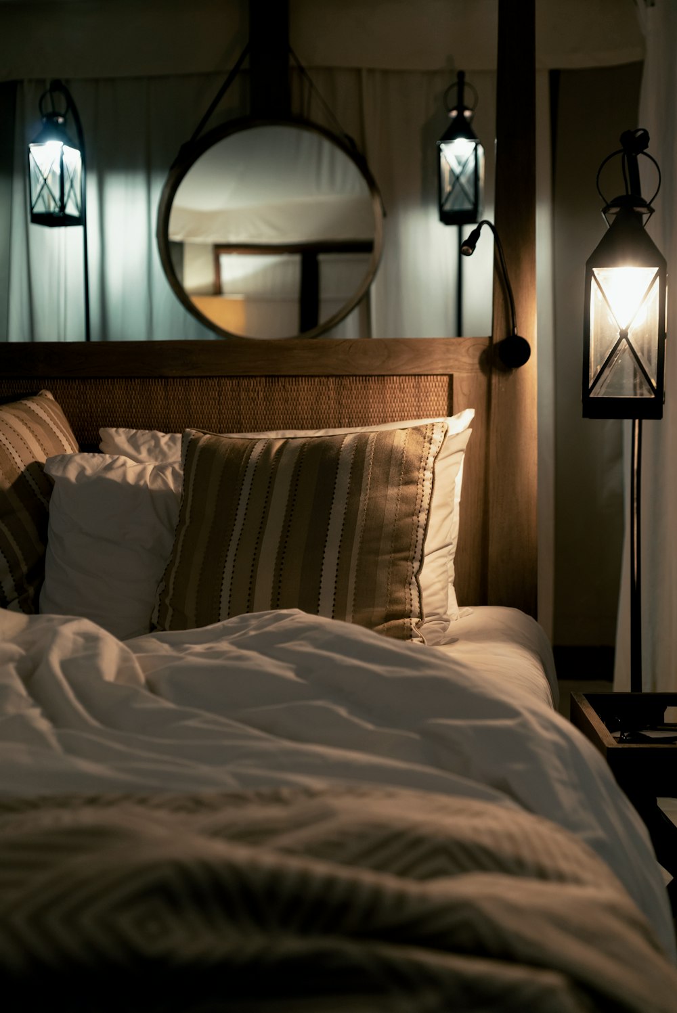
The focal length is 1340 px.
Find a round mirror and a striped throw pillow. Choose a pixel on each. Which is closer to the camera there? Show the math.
Round mirror: at (269, 229), depth ~ 343.7 cm
Striped throw pillow: at (302, 529), depth ~ 235.6 cm
Depths: 235.6 < 343.7
Closer to the camera: striped throw pillow
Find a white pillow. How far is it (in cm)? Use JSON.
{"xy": [437, 515], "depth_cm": 250.6}
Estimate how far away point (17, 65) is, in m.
3.634
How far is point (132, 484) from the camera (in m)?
2.554
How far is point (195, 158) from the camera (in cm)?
341.5
